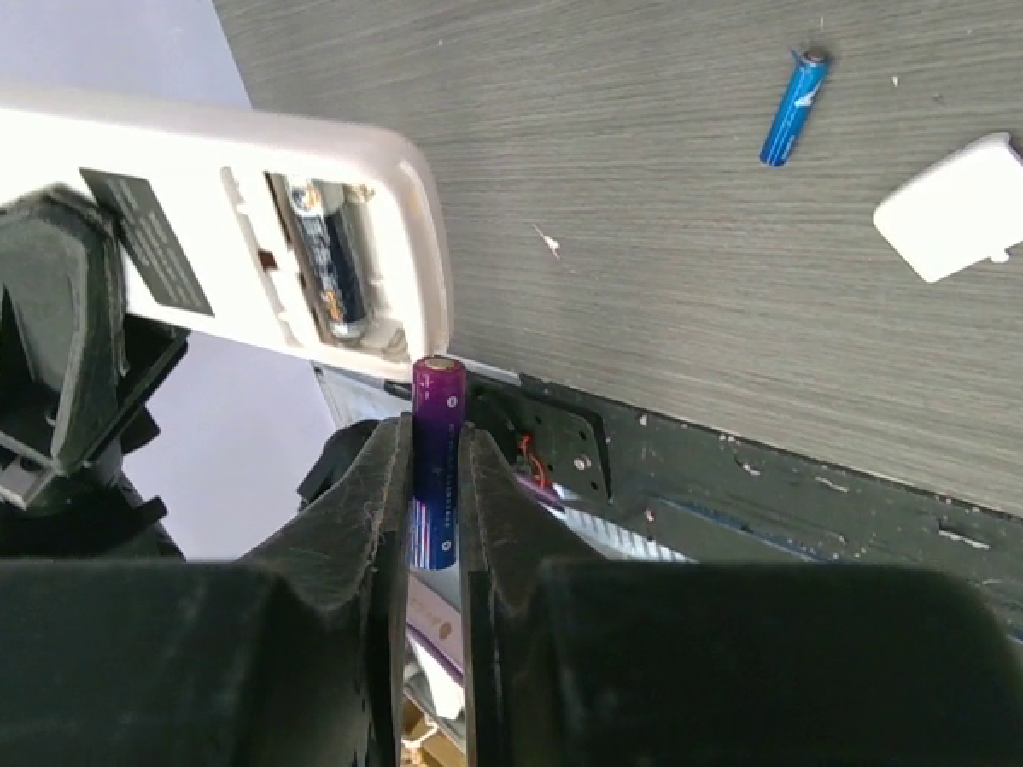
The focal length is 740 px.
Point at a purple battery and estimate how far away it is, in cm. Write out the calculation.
Position in the image: (439, 374)
Opposite edges: (437, 568), (439, 358)
Size in pixels = sqrt((439 - 437)**2 + (568 - 358)**2) = 210 px
True size ~ 4.3 cm
Distance from the camera = focal length * true size / size in pixels = 740 * 4.3 / 210 = 15.2 cm
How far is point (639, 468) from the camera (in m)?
0.454
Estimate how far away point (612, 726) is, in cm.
3.1
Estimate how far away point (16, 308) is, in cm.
17.0
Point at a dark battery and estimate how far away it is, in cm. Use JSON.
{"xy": [313, 195], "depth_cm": 12.7}
